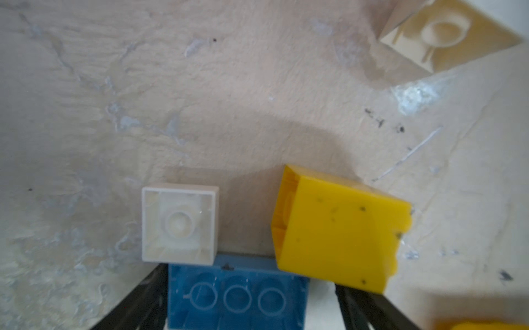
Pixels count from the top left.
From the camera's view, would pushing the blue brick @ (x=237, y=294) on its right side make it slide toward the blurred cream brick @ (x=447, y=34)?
No
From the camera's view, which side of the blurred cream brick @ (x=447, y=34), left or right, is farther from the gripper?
Right
